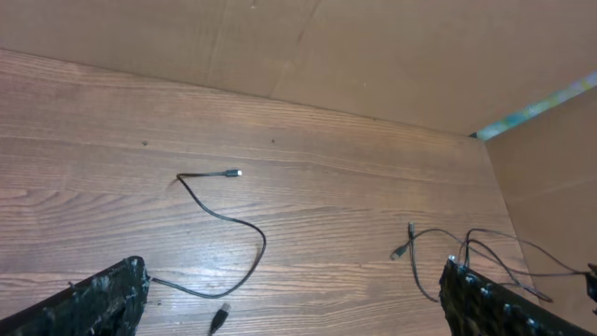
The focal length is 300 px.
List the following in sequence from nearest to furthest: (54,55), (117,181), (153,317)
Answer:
(153,317), (117,181), (54,55)

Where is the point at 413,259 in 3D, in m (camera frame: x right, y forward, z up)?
(0.265, 0.703, -0.213)

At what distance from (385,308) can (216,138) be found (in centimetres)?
49.6

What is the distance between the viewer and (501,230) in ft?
2.846

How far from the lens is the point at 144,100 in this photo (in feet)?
1.955

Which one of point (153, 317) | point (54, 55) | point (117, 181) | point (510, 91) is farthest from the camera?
point (510, 91)

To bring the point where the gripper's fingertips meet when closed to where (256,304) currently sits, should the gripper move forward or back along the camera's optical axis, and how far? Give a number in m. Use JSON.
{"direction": "forward", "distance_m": 0.437}

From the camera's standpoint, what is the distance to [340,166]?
724 millimetres

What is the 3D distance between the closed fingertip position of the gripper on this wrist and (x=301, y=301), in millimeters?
516

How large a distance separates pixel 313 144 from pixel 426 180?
34.0 cm

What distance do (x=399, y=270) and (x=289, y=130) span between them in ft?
1.323

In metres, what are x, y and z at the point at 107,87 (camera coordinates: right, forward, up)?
(-0.368, 0.576, 0.156)

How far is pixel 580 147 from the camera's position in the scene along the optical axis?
2.514ft

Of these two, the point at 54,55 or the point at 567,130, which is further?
the point at 567,130

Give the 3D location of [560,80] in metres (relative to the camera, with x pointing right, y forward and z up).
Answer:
(0.640, 0.737, 0.216)

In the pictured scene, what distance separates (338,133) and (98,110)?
0.512 metres

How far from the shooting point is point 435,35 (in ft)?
1.906

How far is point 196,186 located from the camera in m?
0.571

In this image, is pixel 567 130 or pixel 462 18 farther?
pixel 567 130

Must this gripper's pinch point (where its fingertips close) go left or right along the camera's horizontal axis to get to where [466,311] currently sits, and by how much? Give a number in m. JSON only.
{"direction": "right", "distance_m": 0.047}

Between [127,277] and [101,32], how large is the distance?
587 mm

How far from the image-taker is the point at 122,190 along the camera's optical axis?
0.518 m

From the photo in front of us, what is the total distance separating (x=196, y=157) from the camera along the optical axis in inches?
23.34

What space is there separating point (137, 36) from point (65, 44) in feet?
0.422

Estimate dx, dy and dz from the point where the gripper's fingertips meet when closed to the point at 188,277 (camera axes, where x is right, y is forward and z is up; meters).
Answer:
(-0.185, 0.410, -0.149)

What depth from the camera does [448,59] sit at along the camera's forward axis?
64.2 centimetres
